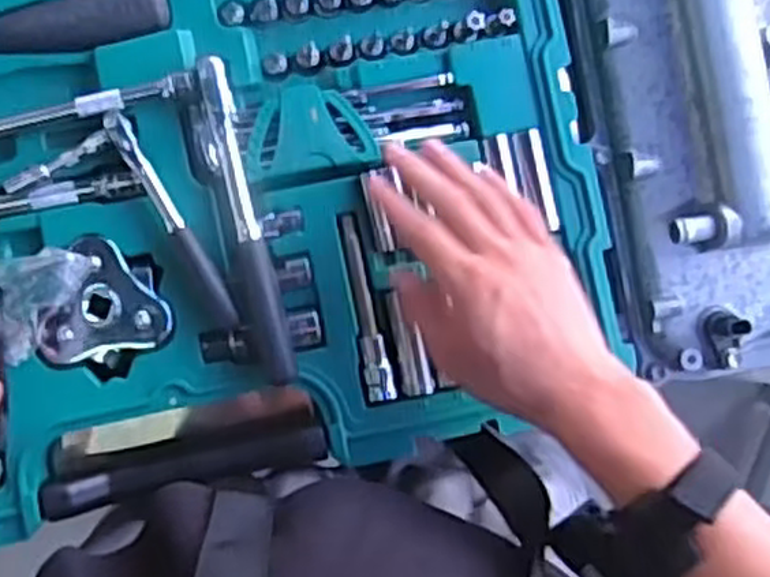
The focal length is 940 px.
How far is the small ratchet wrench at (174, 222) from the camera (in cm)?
54.8
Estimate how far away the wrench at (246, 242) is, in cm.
54.9
